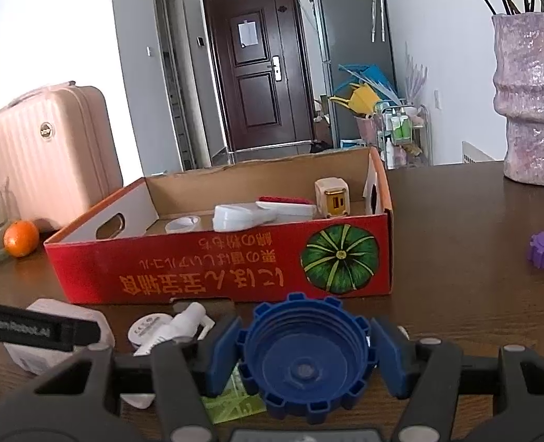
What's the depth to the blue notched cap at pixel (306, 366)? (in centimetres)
12.8 cm
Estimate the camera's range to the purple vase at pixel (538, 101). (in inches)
15.5 in
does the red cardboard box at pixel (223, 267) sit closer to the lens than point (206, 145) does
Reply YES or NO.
YES
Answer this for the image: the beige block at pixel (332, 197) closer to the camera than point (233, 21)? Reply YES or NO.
YES
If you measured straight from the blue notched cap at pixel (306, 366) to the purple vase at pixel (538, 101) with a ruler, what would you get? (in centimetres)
47.0 cm
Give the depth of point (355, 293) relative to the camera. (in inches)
11.6 in
